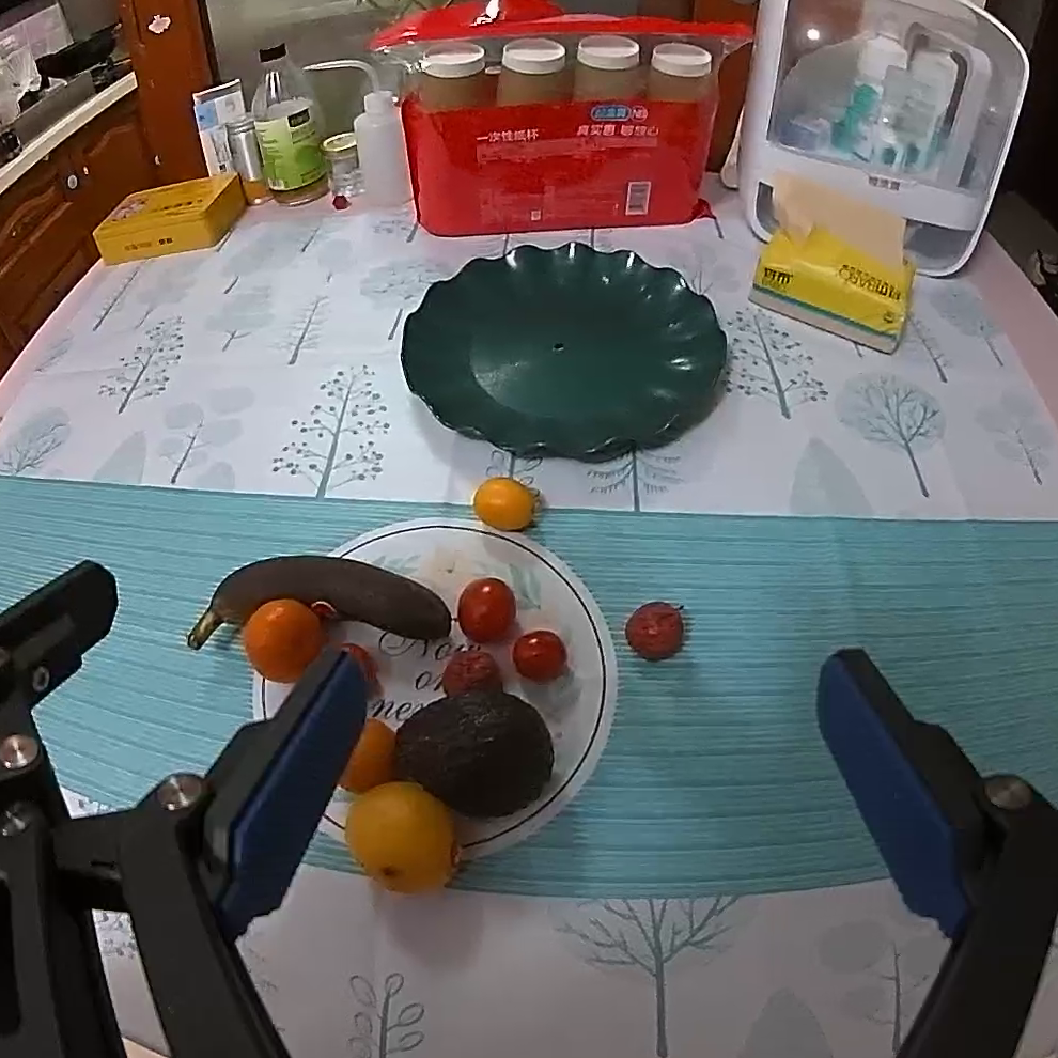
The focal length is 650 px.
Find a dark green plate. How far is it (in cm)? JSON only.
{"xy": [574, 352], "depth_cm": 48.9}
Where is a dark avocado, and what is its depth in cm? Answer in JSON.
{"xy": [479, 751], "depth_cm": 26.1}
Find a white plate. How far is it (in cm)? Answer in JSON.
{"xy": [442, 554], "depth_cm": 38.2}
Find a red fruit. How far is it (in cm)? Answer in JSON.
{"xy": [656, 626], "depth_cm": 32.9}
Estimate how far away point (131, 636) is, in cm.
33.1
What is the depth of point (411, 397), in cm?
46.5
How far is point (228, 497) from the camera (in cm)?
40.2
